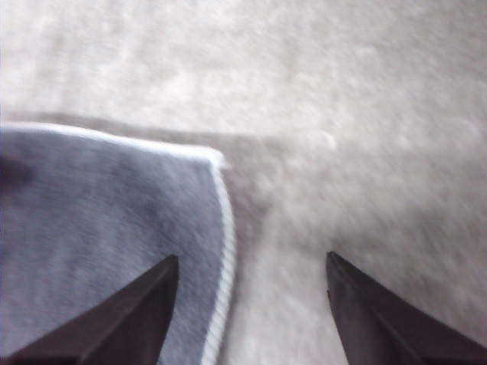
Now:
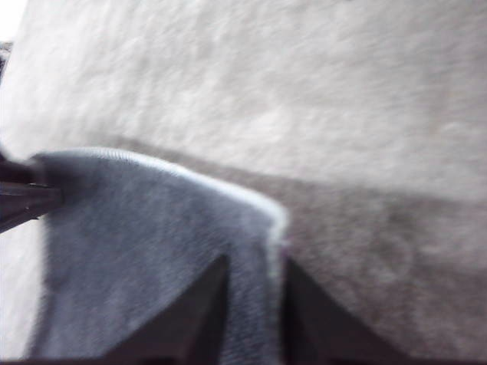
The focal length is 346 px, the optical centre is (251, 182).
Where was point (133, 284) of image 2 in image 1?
[76, 240]
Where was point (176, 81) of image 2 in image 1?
[91, 56]
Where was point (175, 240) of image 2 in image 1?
[109, 194]
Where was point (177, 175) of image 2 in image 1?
[103, 139]
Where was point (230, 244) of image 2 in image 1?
[156, 186]
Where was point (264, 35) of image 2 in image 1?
[166, 11]
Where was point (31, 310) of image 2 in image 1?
out of view
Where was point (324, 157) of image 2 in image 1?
[221, 108]
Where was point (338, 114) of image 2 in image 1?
[228, 74]
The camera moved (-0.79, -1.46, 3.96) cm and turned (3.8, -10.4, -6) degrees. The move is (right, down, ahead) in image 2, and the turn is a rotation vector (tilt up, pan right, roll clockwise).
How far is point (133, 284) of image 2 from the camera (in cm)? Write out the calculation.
In image 1: (76, 240)
Lens distortion: small
Without the rotation = (76, 240) rotated by (-3.8, 10.4, 6) degrees = (142, 244)
Parallax in y = 244 - 284 = -40 px
Pixels from centre = 244 - 182 = 62 px
Depth = (focal length * move down - pixels from centre * move ahead) / parallax = (346 * (-1.46) - 62 * 3.96) / (-40) = (-505.16 - 245.52) / (-40) = -750.68 / (-40) = 18.8 cm
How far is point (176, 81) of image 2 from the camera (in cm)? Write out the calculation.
In image 1: (91, 56)
Lens distortion: small
Without the rotation = (91, 56) rotated by (-3.8, 10.4, 6) degrees = (176, 76)
Parallax in y = 76 - 81 = -5 px, too small to triangulate
Depth by eye: about 21.6 cm
